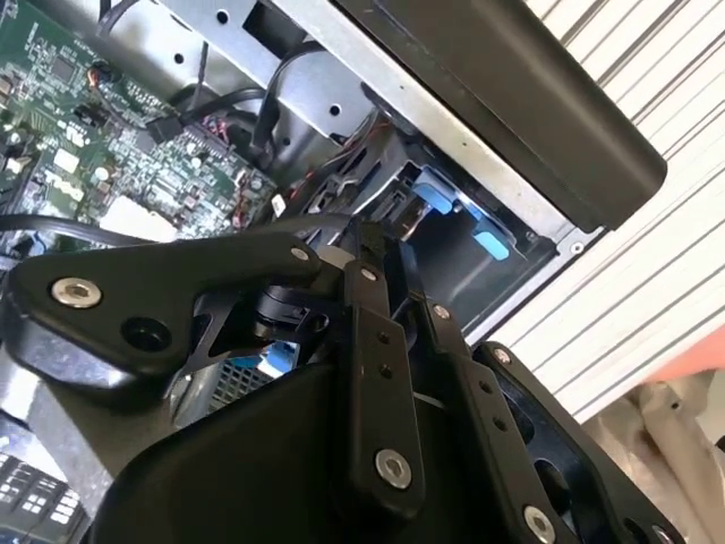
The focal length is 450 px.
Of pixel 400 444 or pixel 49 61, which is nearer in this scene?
pixel 400 444

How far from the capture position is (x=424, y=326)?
11.4 centimetres

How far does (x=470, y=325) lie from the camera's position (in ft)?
0.643

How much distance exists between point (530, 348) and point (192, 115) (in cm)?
33.3

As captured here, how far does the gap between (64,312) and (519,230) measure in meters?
0.160

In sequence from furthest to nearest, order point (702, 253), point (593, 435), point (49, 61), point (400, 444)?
point (593, 435), point (702, 253), point (49, 61), point (400, 444)

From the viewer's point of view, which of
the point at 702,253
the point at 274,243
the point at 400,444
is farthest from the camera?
the point at 702,253

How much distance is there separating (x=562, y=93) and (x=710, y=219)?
0.289 meters

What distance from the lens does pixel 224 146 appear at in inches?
11.44

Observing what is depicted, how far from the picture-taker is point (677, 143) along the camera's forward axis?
12.54 inches

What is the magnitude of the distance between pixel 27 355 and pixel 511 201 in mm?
146

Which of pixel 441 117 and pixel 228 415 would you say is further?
pixel 441 117

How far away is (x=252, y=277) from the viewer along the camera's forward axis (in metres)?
0.094

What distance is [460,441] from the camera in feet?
0.266

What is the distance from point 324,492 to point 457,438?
29 mm

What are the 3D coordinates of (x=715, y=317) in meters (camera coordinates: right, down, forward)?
(0.311, 0.041, 0.389)

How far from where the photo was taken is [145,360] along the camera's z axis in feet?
0.215

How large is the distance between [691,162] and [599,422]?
1.468 feet

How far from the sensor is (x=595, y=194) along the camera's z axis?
15.9 cm

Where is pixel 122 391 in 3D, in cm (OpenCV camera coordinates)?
(-3.5, 1.8, 6.6)

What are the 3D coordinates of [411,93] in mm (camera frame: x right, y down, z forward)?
(16, -57, 143)

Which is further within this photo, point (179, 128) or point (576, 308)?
point (576, 308)

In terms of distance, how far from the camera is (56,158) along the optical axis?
0.294m
